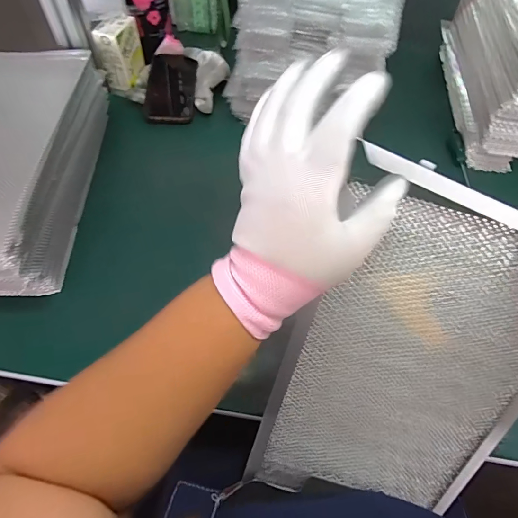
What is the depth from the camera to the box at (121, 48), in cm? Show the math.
Opposite edges: (111, 17), (128, 90)
Physical size parallel to the image plane: about 12.6 cm
Size in the image = sqrt((128 - 111)^2 + (90 - 17)^2) = 75 px
Focal length: about 370 px
Depth = focal length * physical size / size in the image = 370 * 12.6 / 75 = 62.2 cm
